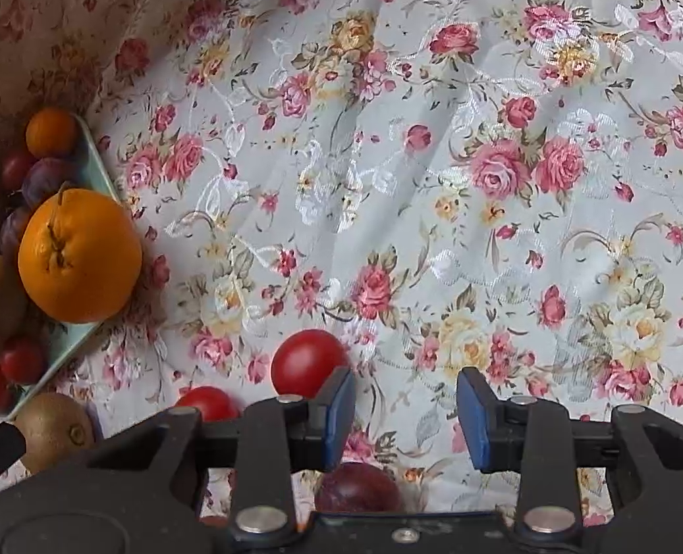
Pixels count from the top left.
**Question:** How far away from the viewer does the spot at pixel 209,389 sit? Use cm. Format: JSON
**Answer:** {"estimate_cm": 22.1}

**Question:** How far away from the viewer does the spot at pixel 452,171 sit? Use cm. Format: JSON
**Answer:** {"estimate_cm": 21.9}

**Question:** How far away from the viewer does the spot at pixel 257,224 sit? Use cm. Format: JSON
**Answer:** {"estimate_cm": 24.1}

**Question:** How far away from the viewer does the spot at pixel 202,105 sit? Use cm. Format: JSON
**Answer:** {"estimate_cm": 26.0}

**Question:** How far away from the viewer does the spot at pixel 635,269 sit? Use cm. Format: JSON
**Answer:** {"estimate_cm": 19.3}

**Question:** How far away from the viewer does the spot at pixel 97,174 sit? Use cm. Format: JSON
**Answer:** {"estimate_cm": 27.0}

